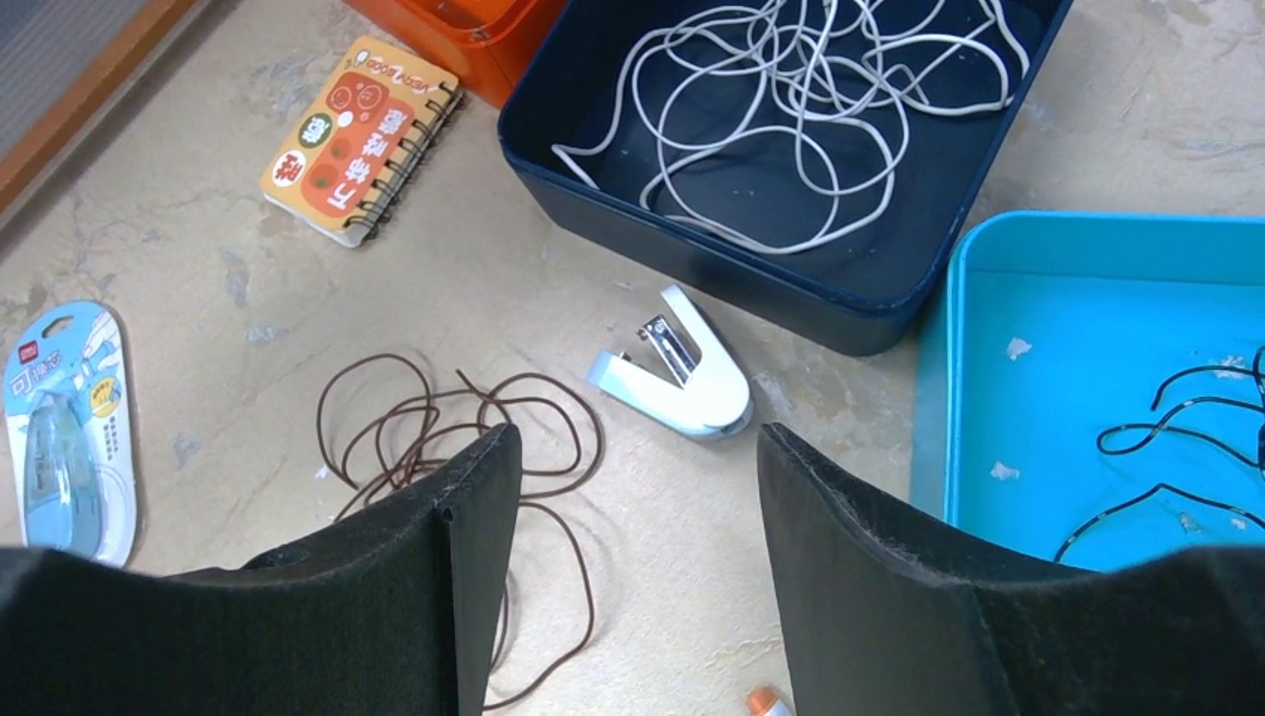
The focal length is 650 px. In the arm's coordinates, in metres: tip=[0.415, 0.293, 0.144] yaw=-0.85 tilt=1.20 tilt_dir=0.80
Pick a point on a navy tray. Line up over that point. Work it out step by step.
Navy tray: at (792, 291)
Where the gripper would land: (707, 493)
Error right in the image ≈ 0.039 m
Error up in the image ≈ 0.066 m
Image right, in the arm's axes = (cos(yaw), sin(yaw)) = (cos(-0.85), sin(-0.85)) = (0.660, -0.751)
Image up, in the arm's axes = (-sin(yaw), cos(yaw)) = (0.751, 0.660)
Move = error right × image right + error up × image up = 0.039 × (0.660, -0.751) + 0.066 × (0.751, 0.660) = (0.075, 0.014) m
New position = tip + move = (0.415, 0.293) + (0.075, 0.014) = (0.490, 0.307) m
Distance to move = √(0.075² + 0.014²) = 0.076 m
Lined up before the move (within 0.02 m)? 0.076 ≥ 0.02, so no
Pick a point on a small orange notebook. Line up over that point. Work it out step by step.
Small orange notebook: at (345, 163)
Where the gripper would land: (707, 493)
Error right in the image ≈ -0.184 m
Error up in the image ≈ 0.174 m
Image right, in the arm's axes = (cos(yaw), sin(yaw)) = (cos(-0.85), sin(-0.85)) = (0.660, -0.751)
Image up, in the arm's axes = (-sin(yaw), cos(yaw)) = (0.751, 0.660)
Move = error right × image right + error up × image up = -0.184 × (0.660, -0.751) + 0.174 × (0.751, 0.660) = (0.009, 0.253) m
New position = tip + move = (0.415, 0.293) + (0.009, 0.253) = (0.424, 0.546) m
Distance to move = √(0.009² + 0.253²) = 0.253 m
Lined up before the move (within 0.02 m)? 0.253 ≥ 0.02, so no
